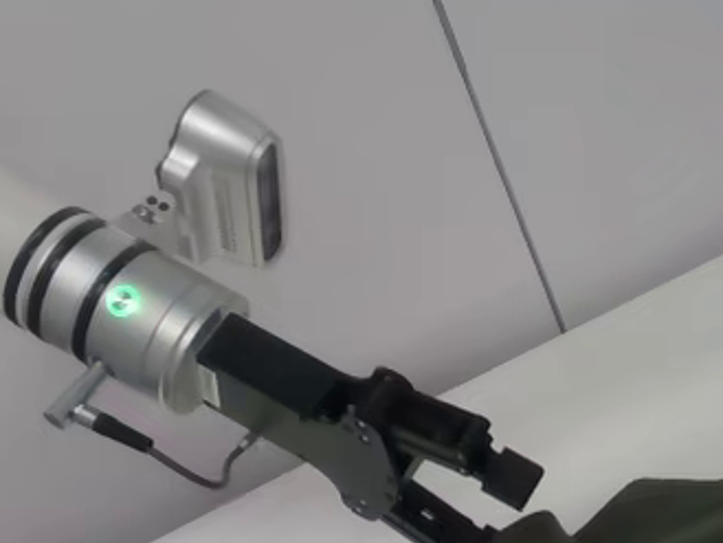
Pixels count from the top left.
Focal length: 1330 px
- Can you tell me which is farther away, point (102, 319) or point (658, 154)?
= point (658, 154)
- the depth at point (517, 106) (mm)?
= 840
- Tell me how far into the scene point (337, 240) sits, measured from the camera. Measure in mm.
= 833
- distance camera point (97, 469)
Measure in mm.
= 835
